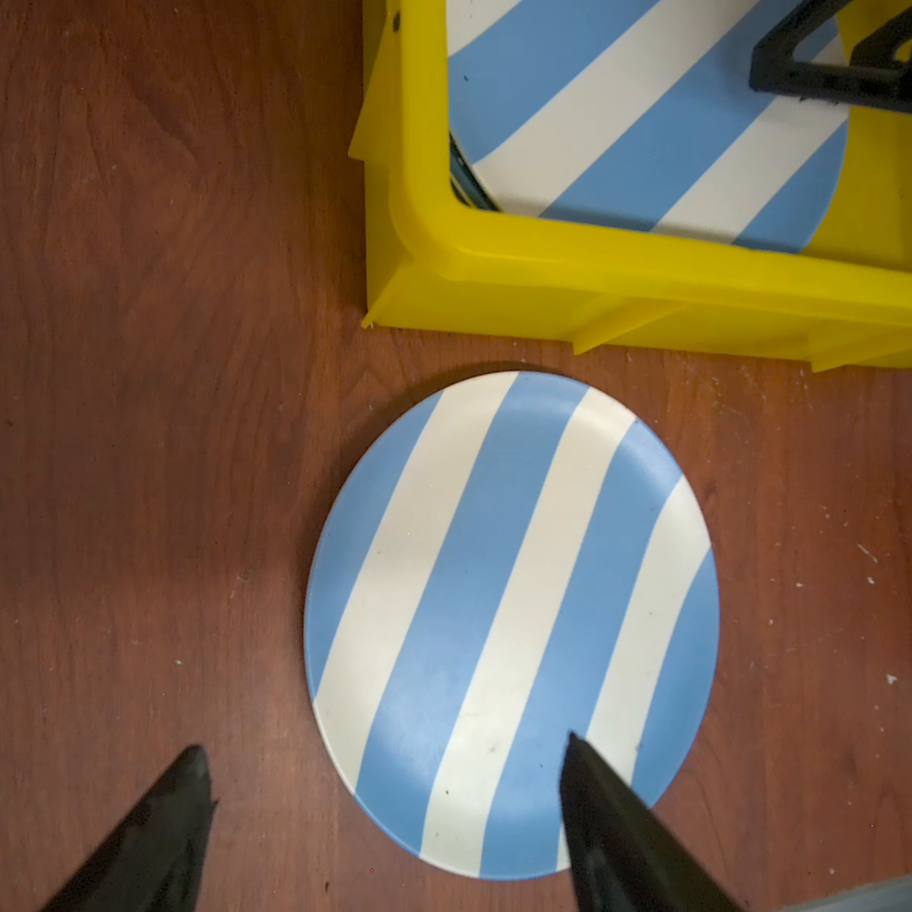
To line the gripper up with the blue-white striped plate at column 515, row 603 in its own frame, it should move 6 cm to the right and 6 cm down.
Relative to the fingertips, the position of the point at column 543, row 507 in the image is higher.
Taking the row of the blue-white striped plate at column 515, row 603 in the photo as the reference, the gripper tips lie below it.
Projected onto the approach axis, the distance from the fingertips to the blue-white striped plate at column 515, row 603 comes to 12 cm.
